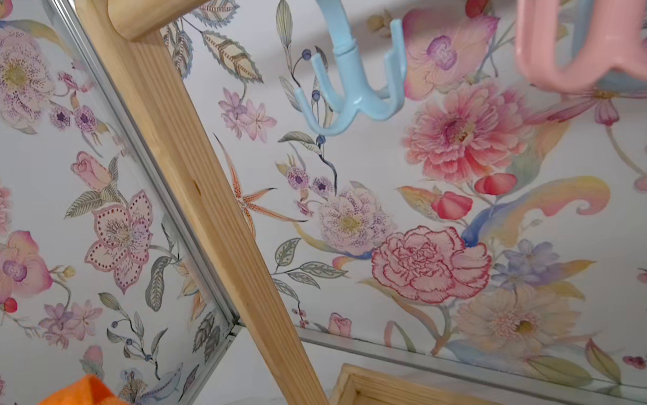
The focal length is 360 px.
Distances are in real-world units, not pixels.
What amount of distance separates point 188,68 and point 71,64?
8.24 inches

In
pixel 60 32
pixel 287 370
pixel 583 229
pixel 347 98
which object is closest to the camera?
pixel 347 98

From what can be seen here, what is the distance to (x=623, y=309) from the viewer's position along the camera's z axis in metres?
0.487

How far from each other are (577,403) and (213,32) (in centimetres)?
65.6

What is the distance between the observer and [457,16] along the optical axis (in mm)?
391

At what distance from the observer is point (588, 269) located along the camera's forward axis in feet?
1.568

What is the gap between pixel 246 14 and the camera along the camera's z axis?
1.475ft

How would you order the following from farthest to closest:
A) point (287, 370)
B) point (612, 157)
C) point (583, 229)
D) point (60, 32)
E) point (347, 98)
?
point (60, 32) → point (583, 229) → point (612, 157) → point (287, 370) → point (347, 98)

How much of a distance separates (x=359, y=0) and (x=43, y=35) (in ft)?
1.546

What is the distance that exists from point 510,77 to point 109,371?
687 mm

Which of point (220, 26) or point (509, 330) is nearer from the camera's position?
point (220, 26)

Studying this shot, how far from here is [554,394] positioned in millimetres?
542

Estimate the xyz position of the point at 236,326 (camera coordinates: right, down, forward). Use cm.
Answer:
(-20.5, 26.9, 79.3)

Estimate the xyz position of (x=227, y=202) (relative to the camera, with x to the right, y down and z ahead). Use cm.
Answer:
(-8.4, 0.0, 29.6)

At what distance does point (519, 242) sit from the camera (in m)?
0.488

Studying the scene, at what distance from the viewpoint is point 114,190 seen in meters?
0.577

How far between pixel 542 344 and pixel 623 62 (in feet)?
1.624

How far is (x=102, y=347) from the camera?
539mm

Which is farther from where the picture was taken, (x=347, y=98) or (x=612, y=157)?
(x=612, y=157)

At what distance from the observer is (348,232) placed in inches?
22.56

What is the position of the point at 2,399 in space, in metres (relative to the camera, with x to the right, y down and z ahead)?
(-0.457, 0.264, 0.401)

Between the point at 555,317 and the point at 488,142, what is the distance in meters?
0.239
